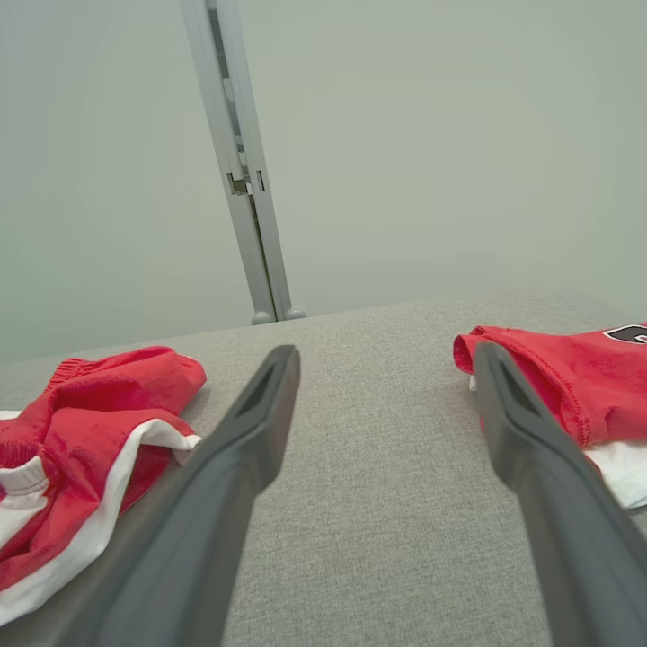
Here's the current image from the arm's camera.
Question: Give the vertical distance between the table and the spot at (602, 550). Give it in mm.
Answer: It's 176 millimetres up.

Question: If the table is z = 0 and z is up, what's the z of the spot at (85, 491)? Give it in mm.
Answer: Its height is 44 millimetres.

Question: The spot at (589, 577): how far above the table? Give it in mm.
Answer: It's 175 millimetres up.

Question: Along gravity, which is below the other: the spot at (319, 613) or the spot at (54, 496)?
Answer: The spot at (319, 613) is lower.

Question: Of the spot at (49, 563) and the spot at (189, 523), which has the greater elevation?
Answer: The spot at (189, 523) is higher.

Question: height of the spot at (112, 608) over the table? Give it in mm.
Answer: Its height is 180 millimetres.

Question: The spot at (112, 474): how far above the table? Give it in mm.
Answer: Its height is 48 millimetres.

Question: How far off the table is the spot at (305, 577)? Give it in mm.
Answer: Its height is 0 millimetres.

